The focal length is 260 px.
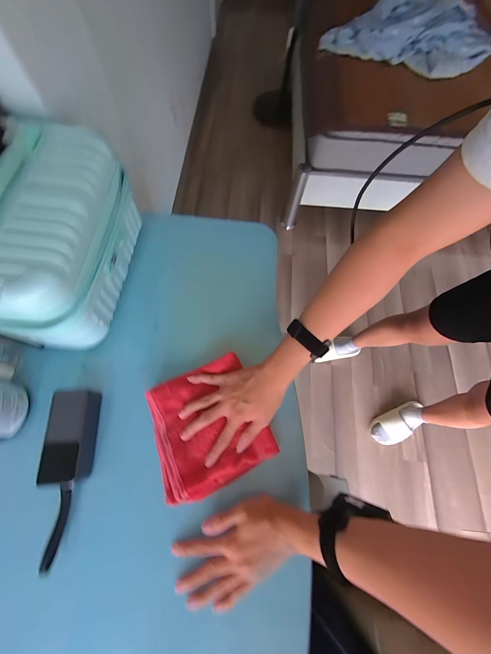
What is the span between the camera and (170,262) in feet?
1.868

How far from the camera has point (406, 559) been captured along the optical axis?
0.800 ft

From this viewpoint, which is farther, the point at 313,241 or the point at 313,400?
the point at 313,241

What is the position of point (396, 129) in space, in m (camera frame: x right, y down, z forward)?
(0.579, -0.765, 1.022)

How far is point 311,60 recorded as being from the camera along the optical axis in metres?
1.121

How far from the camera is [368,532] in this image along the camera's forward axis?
0.923 feet

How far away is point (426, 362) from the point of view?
4.234ft

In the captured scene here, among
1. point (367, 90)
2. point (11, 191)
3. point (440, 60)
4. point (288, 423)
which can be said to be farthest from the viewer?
point (367, 90)

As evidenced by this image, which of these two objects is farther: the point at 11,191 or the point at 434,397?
the point at 434,397

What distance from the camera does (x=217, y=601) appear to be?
13.76 inches

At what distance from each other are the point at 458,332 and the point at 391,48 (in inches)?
47.72

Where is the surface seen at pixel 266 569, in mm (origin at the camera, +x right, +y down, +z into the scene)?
(27, 320, 358)

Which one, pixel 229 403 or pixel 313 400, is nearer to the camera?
pixel 229 403

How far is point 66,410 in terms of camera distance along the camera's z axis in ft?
1.284

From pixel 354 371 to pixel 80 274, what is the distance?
1.174m

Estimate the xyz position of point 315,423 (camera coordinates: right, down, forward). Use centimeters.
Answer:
(30.6, 42.5, 119.0)

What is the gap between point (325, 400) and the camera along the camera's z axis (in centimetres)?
121.6

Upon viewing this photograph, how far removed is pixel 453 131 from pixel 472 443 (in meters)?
1.254

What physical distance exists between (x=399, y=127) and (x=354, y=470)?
136.5 cm

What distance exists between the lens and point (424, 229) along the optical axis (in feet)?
0.943

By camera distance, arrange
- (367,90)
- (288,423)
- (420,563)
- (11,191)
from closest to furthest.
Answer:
(420,563)
(11,191)
(288,423)
(367,90)

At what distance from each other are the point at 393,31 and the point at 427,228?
4.364ft

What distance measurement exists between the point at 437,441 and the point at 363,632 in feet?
3.377
